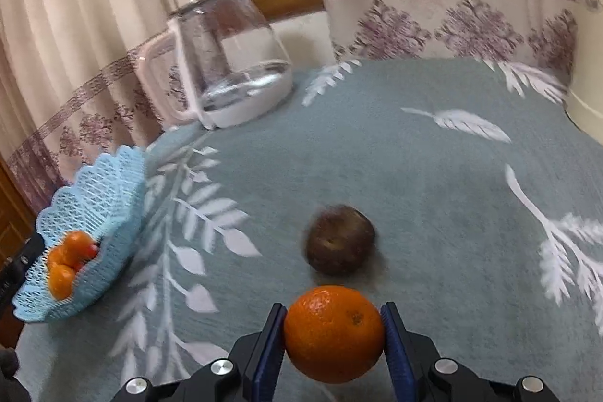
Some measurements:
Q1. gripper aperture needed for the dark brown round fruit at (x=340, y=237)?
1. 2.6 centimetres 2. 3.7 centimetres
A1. 2.

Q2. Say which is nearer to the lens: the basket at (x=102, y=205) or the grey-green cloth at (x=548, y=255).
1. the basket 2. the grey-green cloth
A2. 2.

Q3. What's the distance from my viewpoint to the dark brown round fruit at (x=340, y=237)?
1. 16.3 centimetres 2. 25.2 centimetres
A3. 1.

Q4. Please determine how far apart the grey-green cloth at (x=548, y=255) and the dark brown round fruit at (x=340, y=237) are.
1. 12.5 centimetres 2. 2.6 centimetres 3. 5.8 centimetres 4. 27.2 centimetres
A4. 1.

